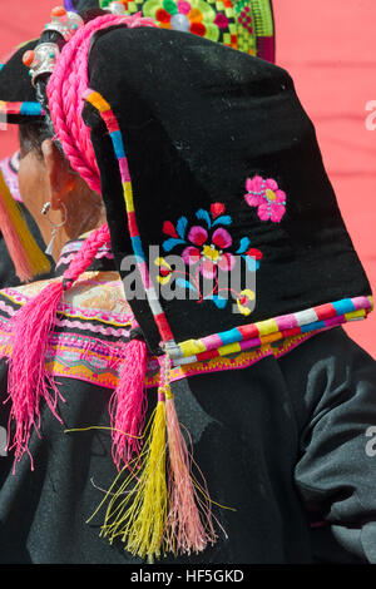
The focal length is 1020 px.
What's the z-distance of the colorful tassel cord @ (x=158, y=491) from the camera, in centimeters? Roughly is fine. Around 96 centimeters.
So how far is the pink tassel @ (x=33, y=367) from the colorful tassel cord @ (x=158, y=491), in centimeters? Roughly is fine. About 17 centimeters.
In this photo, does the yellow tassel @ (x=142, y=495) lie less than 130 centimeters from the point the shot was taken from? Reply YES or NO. YES
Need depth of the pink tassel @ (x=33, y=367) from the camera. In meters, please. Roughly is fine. I'd say 0.98 meters.
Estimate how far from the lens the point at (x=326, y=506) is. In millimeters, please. Close to 1012 millimeters.
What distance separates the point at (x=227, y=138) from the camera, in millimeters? I'd say 991 millimeters.
